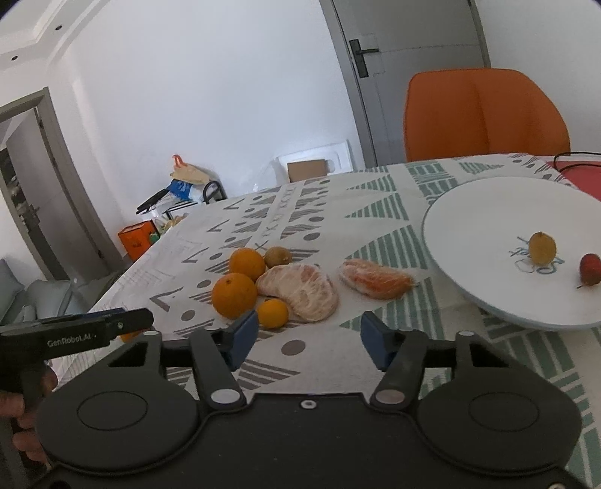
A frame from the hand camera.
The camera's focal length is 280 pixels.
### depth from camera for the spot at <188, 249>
406 millimetres.

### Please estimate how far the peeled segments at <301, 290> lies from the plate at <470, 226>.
166 millimetres.

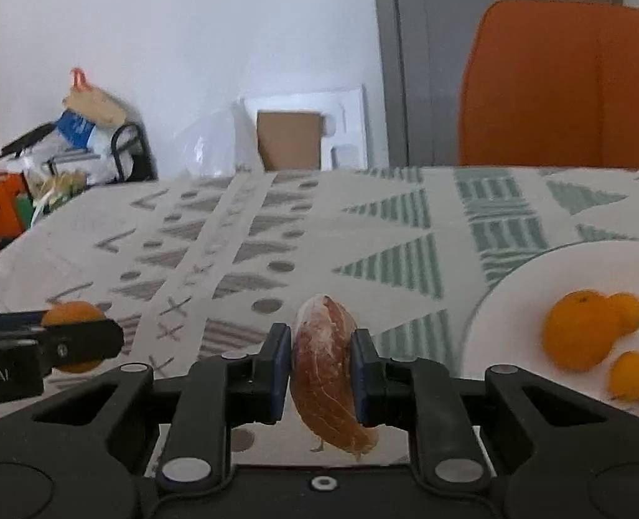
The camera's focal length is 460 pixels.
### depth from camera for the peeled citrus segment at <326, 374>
123 millimetres.

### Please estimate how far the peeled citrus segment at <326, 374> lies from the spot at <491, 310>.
126 millimetres.

